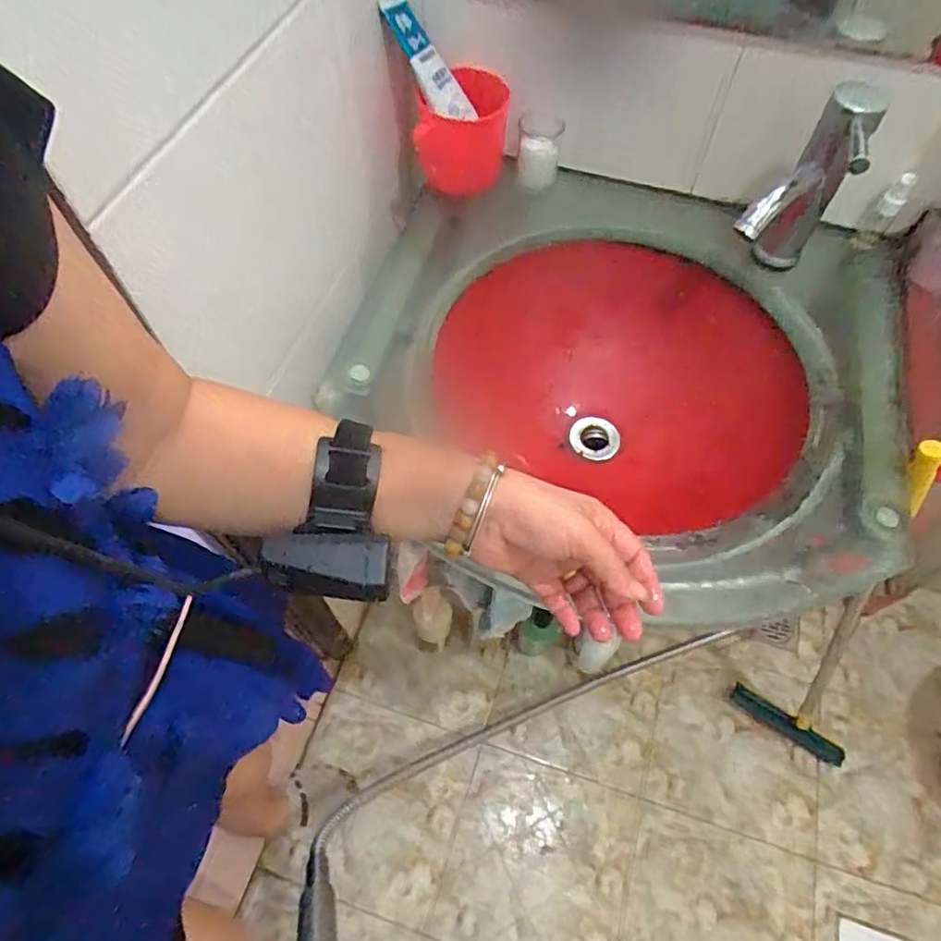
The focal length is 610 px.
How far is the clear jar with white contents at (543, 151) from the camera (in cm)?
69.7
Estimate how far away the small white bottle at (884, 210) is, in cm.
65.4
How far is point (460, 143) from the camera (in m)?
0.649
